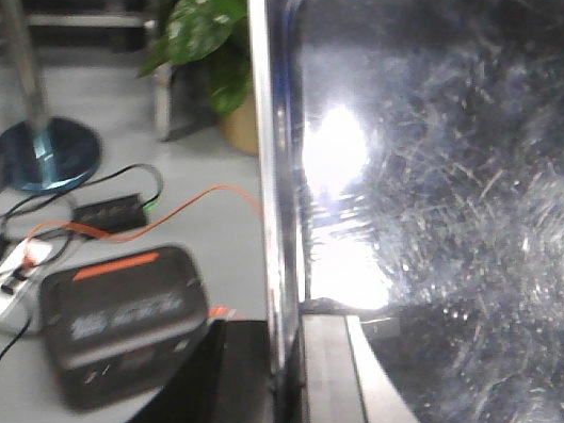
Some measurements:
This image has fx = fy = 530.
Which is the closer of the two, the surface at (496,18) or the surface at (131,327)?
The surface at (496,18).
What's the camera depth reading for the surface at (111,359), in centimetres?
110.5 cm.
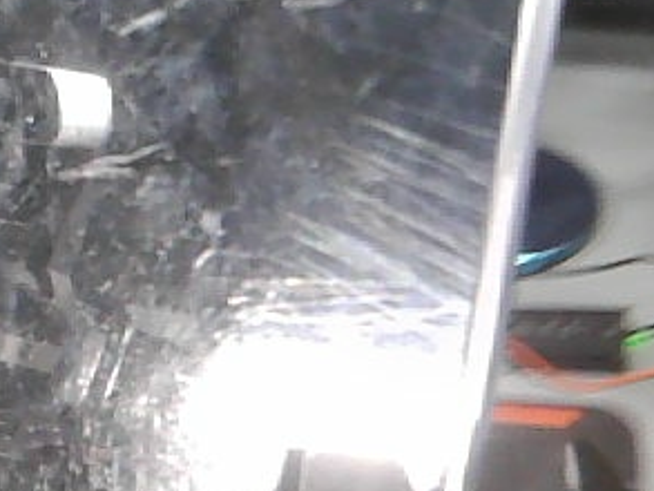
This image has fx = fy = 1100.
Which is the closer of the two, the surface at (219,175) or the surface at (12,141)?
The surface at (219,175).
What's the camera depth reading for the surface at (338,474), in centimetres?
10.9 cm.
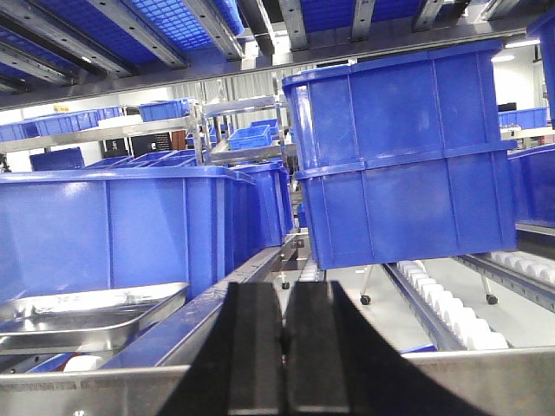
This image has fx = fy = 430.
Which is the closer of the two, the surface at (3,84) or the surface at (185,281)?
The surface at (185,281).
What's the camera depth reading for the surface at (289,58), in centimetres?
123.2 cm.
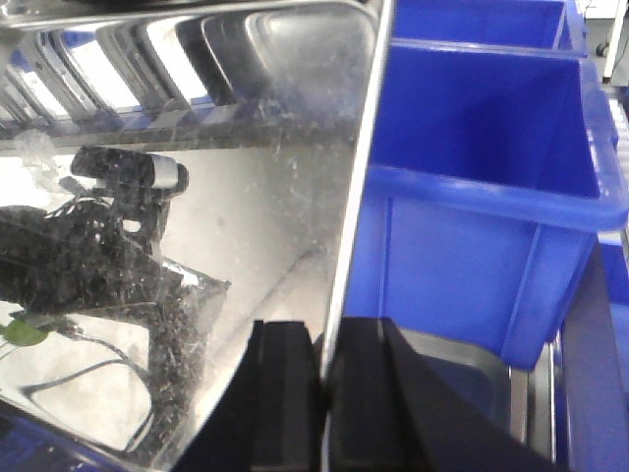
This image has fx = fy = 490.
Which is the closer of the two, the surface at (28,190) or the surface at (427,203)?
The surface at (28,190).
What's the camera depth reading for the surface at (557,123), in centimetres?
54.2 cm.
